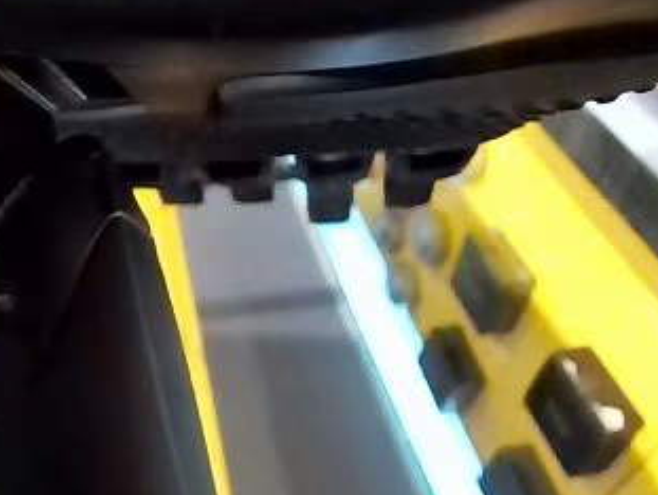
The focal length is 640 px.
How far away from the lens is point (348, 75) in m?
0.07

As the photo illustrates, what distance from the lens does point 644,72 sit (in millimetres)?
77

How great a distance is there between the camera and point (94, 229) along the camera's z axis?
0.07m

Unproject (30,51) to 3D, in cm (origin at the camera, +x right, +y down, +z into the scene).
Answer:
(-2.7, -1.8, 5.6)

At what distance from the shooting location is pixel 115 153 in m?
0.08

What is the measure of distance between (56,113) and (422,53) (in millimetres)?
40

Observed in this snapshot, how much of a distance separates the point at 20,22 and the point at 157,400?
42 millimetres

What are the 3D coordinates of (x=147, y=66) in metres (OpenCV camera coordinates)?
(-0.017, -0.017, 0.060)

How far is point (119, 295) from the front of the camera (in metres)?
0.07

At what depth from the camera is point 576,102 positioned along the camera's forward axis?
0.08 metres

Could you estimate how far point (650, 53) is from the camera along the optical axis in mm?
73

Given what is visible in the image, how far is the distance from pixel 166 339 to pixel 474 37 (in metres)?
0.05

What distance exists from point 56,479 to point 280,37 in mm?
45

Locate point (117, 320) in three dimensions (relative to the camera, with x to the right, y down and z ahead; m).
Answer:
(-0.022, 0.008, 0.064)

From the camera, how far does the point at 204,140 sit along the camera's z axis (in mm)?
79

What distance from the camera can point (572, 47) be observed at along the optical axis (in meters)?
0.07
